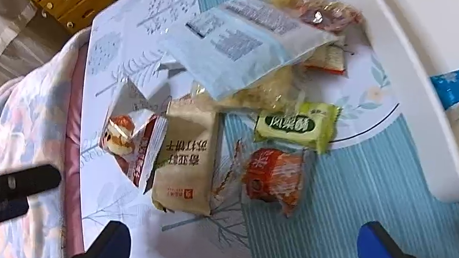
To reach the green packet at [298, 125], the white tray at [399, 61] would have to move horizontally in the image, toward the left.
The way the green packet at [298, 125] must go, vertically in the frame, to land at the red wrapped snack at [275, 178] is down.
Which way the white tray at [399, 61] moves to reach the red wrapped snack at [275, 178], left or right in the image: left.
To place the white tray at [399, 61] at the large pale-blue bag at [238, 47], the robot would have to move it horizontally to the left in the image.
